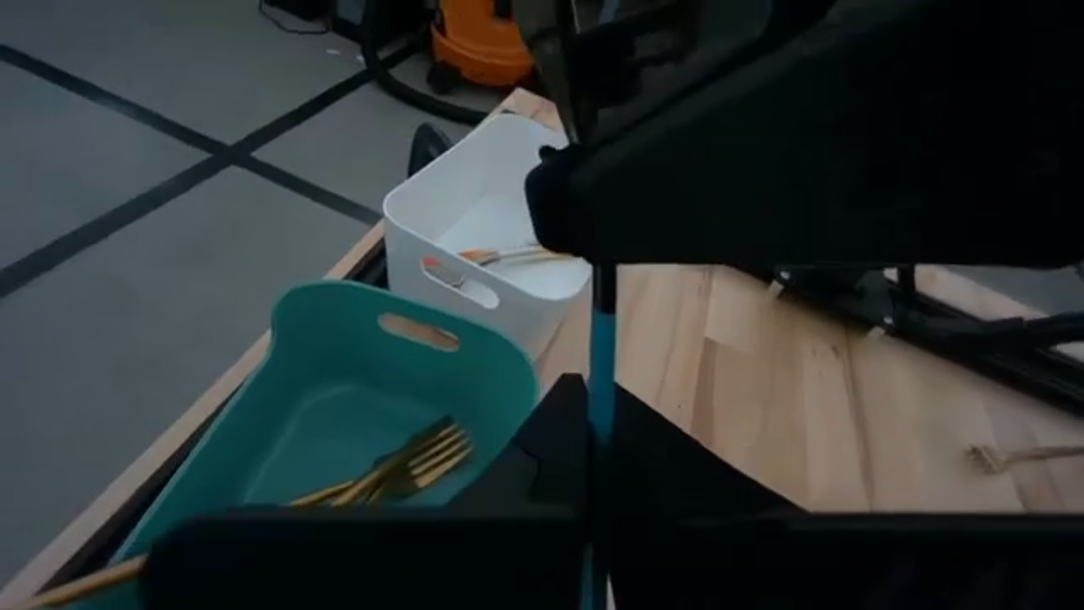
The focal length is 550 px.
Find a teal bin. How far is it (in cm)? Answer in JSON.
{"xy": [351, 387], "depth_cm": 33.6}
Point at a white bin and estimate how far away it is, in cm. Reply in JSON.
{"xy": [458, 209], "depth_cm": 45.4}
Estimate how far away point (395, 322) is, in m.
0.309
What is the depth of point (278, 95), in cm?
201.9
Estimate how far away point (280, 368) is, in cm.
29.2
